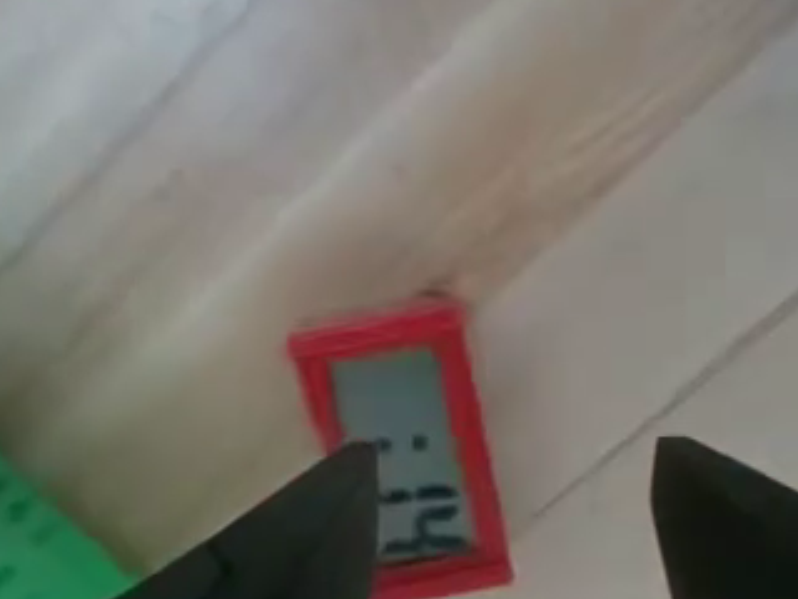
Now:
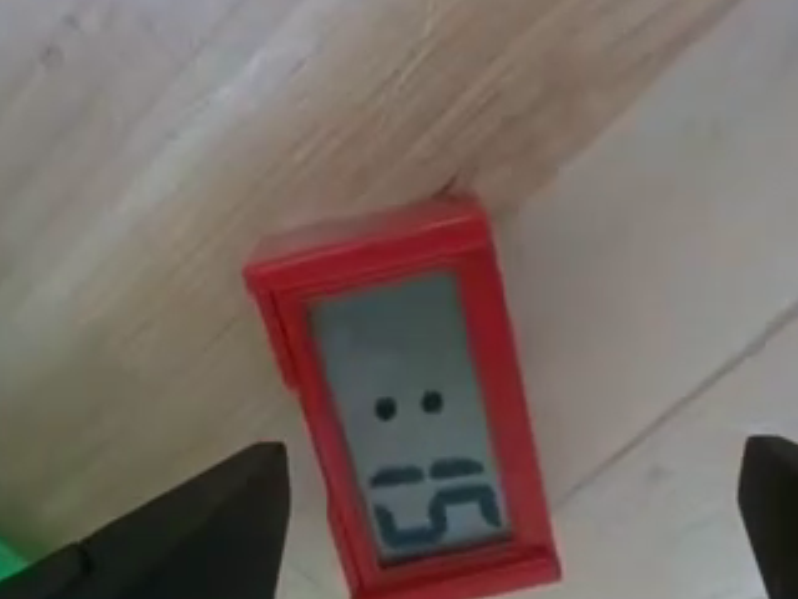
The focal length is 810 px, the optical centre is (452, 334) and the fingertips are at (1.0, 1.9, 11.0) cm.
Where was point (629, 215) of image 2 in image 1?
[567, 310]
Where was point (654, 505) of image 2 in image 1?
[594, 529]
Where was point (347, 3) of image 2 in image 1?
[364, 162]
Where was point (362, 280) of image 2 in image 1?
[368, 351]
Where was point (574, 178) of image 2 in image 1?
[526, 282]
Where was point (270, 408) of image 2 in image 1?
[300, 446]
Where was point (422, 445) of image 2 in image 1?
[411, 474]
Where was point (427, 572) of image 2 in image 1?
[412, 573]
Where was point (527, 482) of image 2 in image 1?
[488, 507]
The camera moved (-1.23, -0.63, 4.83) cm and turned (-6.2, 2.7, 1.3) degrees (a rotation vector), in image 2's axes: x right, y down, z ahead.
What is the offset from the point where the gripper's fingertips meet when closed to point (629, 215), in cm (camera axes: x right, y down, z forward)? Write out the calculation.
In image 1: (567, 310)
Lens distortion: small
Without the rotation = (567, 310) rotated by (6.2, -2.7, -1.3) degrees = (528, 220)
Shift in x = 528 - 629 = -101 px
Pixels from centre = 528 - 452 = 76 px
Depth = (focal length * move right - pixels from centre * move ahead) / shift = (810 * (-1.23) - 76 * 4.83) / (-101) = (-996.3 - 367.08) / (-101) = -1363.38 / (-101) = 13.5 cm
Right of the camera = (x - centre x) * depth / focal length = (629 - 452) * 13.5 / 810 = 3.0 cm
Down from the camera = (y - centre y) * depth / focal length = (215 - 334) * 13.5 / 810 = -2.0 cm
Offset = (right, down, depth) - fingertips = (3.0, -2.0, 13.5) - (1.0, 1.9, 11.0) = (2.0, -3.9, 2.5) cm
Between the fingers? no
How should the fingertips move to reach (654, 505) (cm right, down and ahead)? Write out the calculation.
In image 1: (594, 529)
Lens distortion: small
Without the rotation = (594, 529) rotated by (6.2, -2.7, -1.3) degrees = (556, 434)
Shift in x = 556 - 654 = -98 px
Pixels from centre = 556 - 452 = 104 px
Depth = (focal length * move right - pixels from centre * move ahead) / shift = (810 * (-1.23) - 104 * 4.83) / (-98) = (-996.3 - 502.32) / (-98) = -1498.62 / (-98) = 15.3 cm
Right of the camera = (x - centre x) * depth / focal length = (654 - 452) * 15.3 / 810 = 3.8 cm
Down from the camera = (y - centre y) * depth / focal length = (505 - 334) * 15.3 / 810 = 3.2 cm
Offset = (right, down, depth) - fingertips = (3.8, 3.2, 15.3) - (1.0, 1.9, 11.0) = (2.8, 1.3, 4.3) cm
Between the fingers? no
